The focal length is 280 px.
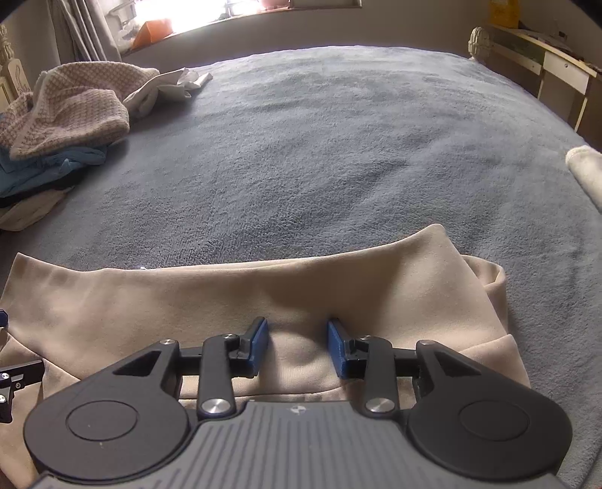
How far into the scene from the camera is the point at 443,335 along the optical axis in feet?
0.394

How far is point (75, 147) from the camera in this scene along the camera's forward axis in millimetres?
334

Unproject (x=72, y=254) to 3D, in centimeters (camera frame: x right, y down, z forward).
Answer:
(-25.8, -0.5, 24.3)

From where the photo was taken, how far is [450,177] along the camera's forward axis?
24.3cm

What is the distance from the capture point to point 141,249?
23.1 cm

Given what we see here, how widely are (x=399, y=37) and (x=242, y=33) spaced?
832 millimetres

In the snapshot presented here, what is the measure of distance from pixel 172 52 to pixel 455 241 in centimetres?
172.6

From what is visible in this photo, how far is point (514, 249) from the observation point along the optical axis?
0.603ft

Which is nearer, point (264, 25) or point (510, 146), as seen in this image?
point (510, 146)

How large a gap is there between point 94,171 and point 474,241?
523 millimetres

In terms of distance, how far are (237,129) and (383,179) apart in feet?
0.712

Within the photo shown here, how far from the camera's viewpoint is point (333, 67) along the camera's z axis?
50.6cm

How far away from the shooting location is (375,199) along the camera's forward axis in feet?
0.766

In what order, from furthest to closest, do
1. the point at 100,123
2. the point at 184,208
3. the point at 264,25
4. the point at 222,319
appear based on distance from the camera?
the point at 264,25, the point at 100,123, the point at 184,208, the point at 222,319

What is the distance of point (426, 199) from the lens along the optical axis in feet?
0.749

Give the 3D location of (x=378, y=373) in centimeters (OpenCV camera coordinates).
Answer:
(2.2, 3.2, 7.2)

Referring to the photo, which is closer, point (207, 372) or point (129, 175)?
point (207, 372)

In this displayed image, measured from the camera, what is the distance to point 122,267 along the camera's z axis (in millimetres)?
221

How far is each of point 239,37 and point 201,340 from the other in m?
1.604

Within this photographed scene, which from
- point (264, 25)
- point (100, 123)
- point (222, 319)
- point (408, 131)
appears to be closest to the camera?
point (222, 319)

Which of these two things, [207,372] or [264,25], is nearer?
[207,372]

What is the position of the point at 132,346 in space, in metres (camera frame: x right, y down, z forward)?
(-0.094, 0.050, 0.133)

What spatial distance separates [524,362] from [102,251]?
37.6 cm
